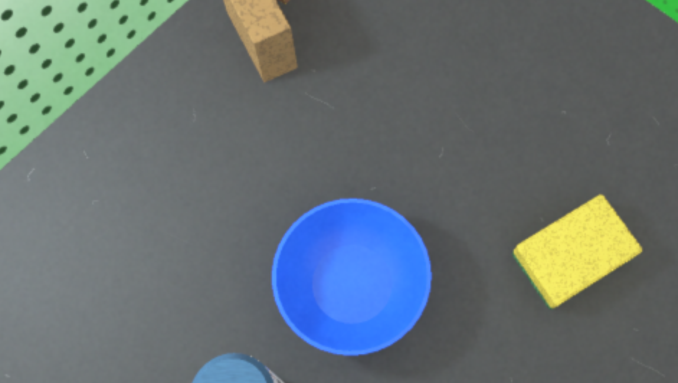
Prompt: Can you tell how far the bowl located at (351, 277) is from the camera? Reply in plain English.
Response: 24.8 inches or so.

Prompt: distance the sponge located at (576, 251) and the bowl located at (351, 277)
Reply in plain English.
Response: Approximately 7.1 inches.

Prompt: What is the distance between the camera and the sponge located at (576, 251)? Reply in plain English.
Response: Its depth is about 24.1 inches.

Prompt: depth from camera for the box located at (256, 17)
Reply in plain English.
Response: It's roughly 24.9 inches from the lens.

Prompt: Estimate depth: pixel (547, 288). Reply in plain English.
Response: About 23.7 inches from the camera.

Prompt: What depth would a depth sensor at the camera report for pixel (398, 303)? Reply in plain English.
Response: Close to 24.3 inches.

